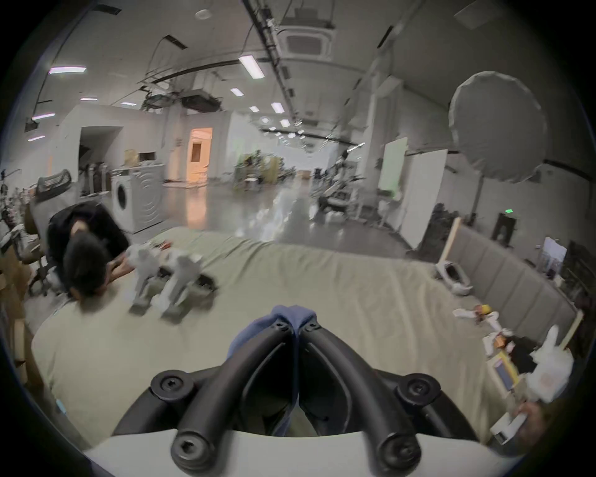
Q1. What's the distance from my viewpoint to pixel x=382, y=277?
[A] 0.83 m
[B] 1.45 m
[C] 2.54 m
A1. [A] 0.83 m

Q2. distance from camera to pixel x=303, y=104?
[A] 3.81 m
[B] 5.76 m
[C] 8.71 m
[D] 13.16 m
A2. [B] 5.76 m

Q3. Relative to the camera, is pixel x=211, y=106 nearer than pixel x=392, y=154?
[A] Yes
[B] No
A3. [B] No

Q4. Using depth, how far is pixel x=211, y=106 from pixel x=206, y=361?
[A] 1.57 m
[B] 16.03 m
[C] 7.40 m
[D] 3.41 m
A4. [C] 7.40 m

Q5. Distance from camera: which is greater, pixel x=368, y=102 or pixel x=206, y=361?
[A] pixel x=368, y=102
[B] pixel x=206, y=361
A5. [A] pixel x=368, y=102

